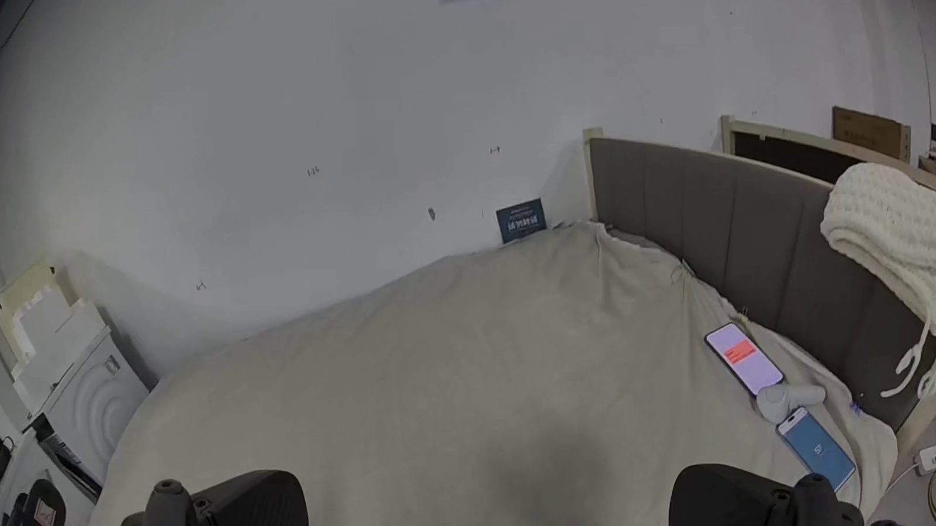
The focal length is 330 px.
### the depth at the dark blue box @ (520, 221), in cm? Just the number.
121.6

